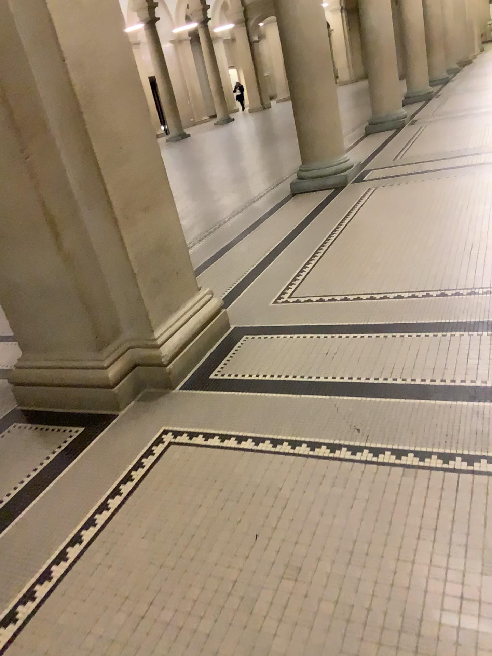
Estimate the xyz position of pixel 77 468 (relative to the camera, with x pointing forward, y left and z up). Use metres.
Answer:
(2.34, 0.72, -0.64)

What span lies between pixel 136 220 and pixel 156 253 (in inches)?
9.7

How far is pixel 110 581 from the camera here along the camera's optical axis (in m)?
1.72

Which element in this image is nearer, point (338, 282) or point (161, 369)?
point (161, 369)

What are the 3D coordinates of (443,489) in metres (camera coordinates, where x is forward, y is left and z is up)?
(1.77, -0.64, -0.55)

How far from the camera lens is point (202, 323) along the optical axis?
3.19m

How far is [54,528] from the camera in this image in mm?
2004

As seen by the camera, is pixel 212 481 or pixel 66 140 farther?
pixel 66 140

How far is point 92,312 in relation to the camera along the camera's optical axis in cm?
273

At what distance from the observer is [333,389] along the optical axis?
247 centimetres

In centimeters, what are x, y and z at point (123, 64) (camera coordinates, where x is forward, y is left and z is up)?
(264, 59, 124)

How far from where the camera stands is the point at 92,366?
273 cm

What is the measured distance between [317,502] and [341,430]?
0.42 m

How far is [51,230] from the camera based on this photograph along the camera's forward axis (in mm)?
2559

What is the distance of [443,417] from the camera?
2096mm

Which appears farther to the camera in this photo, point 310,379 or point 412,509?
point 310,379

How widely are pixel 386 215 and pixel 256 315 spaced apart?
2.08m

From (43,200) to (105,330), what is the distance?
0.71 meters

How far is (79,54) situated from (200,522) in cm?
202

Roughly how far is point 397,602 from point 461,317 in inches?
67.0

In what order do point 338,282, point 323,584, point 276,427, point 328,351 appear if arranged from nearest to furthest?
point 323,584 → point 276,427 → point 328,351 → point 338,282

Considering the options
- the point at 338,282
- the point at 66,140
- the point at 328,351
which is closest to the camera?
the point at 66,140

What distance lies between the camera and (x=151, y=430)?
98.4 inches
